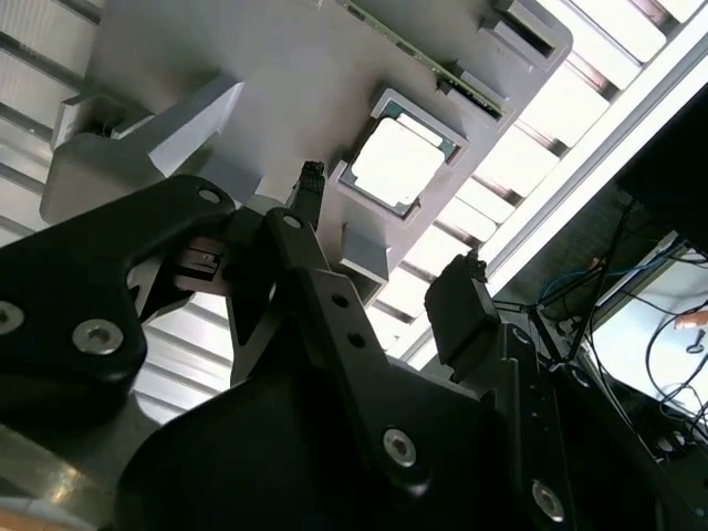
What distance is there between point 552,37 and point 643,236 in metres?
1.255

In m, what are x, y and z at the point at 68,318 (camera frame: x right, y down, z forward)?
(-0.041, 0.008, 0.062)

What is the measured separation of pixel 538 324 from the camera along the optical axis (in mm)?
1208

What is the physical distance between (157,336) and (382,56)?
0.888 ft

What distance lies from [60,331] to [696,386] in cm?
182.8

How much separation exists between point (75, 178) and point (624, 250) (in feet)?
4.685

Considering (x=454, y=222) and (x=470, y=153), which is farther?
(x=454, y=222)

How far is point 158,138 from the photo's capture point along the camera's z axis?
0.150m

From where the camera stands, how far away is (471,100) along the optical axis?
0.738 ft

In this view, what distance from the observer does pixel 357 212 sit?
28.3 centimetres

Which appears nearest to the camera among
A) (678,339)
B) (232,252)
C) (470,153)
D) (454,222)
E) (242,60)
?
(232,252)

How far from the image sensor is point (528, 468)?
71mm

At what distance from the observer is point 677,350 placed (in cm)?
132.4

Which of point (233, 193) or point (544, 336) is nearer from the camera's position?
point (233, 193)

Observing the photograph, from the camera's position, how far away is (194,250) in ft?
0.325

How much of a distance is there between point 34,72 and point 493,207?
0.285 meters

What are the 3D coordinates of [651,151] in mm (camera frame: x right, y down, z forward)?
(761, -287, 1105)

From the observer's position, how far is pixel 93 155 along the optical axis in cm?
12.4

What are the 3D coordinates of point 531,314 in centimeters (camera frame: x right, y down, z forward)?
(51.9, 14.8, 126.5)

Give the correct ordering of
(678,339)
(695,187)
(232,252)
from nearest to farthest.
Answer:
(232,252) → (695,187) → (678,339)

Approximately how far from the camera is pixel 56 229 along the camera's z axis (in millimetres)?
76

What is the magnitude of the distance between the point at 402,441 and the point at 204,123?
18.4cm

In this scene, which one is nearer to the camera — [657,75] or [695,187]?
[657,75]
